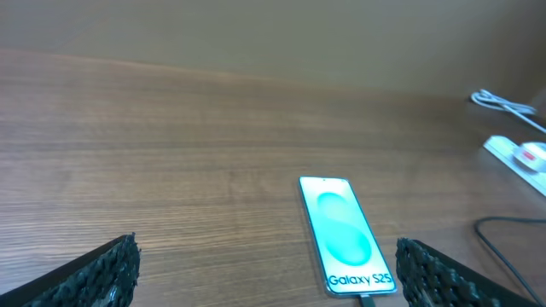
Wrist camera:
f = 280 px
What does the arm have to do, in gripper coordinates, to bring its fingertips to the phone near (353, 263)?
right: 3.1 in / down: 5.6 in / forward: 4.9 in
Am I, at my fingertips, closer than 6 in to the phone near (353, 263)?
no
